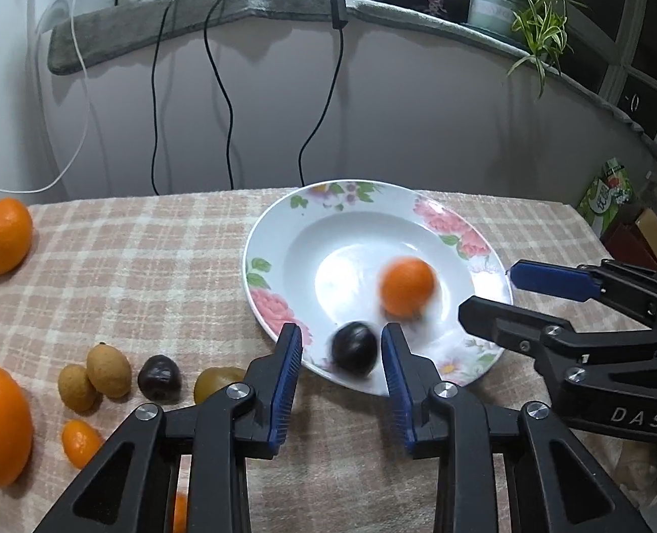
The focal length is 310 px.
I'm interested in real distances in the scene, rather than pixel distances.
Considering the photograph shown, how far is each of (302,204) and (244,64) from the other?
0.256 metres

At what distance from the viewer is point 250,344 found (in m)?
0.177

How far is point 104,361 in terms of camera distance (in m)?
0.125

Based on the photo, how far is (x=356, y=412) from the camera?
15.6 cm

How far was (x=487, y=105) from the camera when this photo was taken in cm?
41.8

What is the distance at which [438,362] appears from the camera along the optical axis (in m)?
0.156

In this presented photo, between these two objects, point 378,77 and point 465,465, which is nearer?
point 465,465

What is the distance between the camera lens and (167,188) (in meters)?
0.443

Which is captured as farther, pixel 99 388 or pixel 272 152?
pixel 272 152

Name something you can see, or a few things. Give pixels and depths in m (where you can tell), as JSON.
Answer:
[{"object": "kumquat", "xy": [79, 442]}, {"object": "white floral plate", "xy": [297, 240], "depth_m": 0.214}, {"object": "greenish fruit", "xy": [216, 380], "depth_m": 0.132}, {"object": "dark plum", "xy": [354, 349], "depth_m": 0.123}, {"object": "dark fruit", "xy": [160, 377], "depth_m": 0.134}]

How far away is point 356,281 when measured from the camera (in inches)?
8.40

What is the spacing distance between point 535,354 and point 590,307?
0.228 metres

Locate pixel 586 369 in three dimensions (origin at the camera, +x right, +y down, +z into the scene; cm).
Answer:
(7.9, 3.3, 6.7)

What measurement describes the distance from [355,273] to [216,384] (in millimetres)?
124

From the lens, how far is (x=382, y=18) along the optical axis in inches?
11.91

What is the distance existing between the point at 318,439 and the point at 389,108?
43.1 cm

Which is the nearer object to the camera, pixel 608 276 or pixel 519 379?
pixel 608 276

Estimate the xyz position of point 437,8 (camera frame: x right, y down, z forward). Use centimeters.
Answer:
(37.8, -91.5, 76.5)
